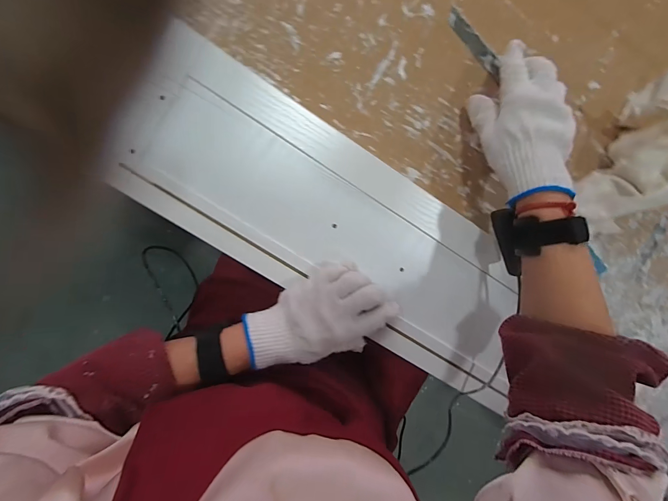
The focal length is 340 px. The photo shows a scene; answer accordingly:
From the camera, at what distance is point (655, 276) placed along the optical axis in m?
0.429

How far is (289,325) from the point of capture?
0.338 metres

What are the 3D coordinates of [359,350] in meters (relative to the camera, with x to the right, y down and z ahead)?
(0.030, 0.118, 0.395)

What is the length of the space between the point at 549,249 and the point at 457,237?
113 millimetres

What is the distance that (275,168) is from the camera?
14.44 inches

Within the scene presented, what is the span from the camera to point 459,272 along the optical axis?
1.305 ft

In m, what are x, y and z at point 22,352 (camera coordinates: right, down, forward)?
(-1.035, 0.339, 1.116)

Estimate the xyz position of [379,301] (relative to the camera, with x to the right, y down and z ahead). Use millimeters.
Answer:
(50, 57, 370)

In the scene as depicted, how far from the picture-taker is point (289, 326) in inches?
13.31

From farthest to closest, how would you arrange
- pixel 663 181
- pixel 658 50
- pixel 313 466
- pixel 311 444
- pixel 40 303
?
pixel 40 303 → pixel 658 50 → pixel 663 181 → pixel 311 444 → pixel 313 466

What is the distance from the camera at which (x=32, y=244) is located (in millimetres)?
1116

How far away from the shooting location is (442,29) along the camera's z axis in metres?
0.368

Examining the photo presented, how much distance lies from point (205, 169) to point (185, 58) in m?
0.109

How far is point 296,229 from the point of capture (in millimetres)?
378

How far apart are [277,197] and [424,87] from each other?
205 millimetres

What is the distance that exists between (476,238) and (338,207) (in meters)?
0.164

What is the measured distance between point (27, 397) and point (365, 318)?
290 mm

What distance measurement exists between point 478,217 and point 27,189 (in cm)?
138.8

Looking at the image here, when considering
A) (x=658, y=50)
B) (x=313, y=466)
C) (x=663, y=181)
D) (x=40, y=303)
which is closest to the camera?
(x=313, y=466)

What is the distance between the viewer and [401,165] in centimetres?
38.6

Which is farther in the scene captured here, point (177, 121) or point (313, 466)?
point (177, 121)

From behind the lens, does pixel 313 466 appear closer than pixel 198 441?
Yes

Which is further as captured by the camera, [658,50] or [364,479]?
[658,50]
